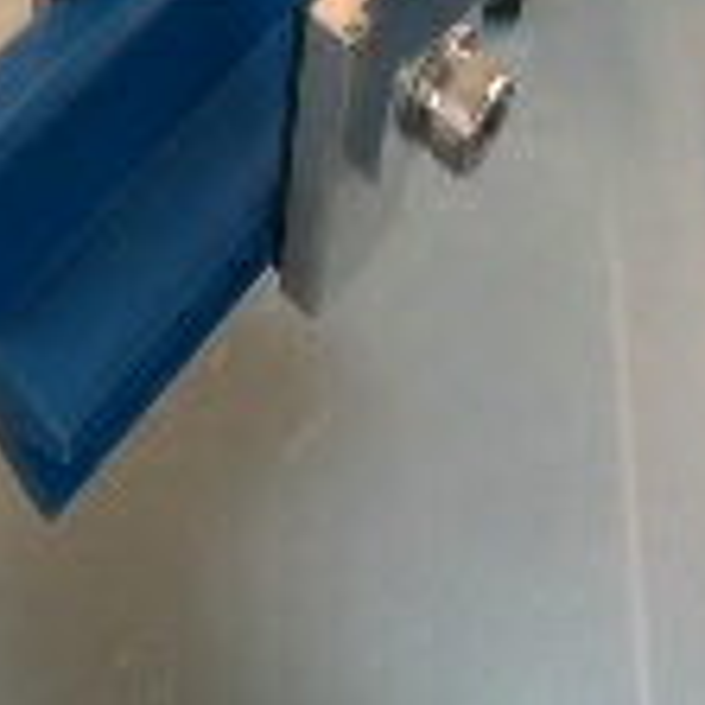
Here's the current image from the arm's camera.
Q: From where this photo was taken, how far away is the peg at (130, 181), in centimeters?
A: 14.5 cm
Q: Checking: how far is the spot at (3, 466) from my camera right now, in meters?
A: 0.215 m
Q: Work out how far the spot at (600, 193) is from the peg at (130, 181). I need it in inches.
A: 6.4 in
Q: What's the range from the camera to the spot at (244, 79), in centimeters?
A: 15.8 cm
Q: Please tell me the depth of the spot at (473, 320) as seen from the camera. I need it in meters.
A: 0.252 m
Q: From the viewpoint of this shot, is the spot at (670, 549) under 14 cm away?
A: No
